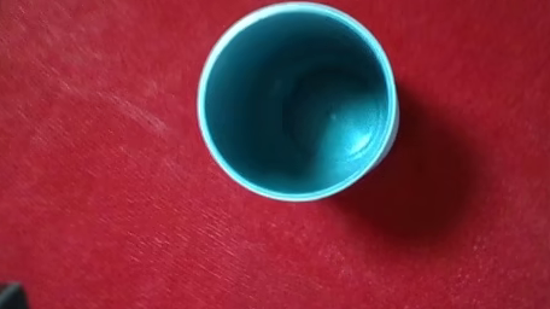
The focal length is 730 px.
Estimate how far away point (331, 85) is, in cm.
36.4
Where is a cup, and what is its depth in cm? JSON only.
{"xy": [299, 115], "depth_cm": 36.7}
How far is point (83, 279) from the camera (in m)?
0.39
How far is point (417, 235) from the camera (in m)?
0.36
